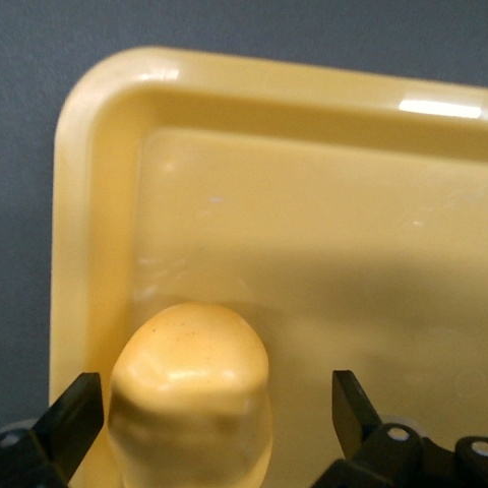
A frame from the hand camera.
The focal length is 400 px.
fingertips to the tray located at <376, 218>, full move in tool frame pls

6.7 cm to the right / 7.5 cm up / 1.0 cm forward

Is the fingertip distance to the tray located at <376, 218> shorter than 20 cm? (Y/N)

Y

